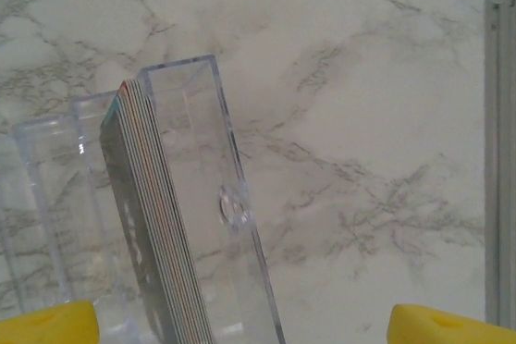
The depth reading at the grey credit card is 108 mm.
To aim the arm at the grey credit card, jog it 30 mm to the left and 26 mm up.
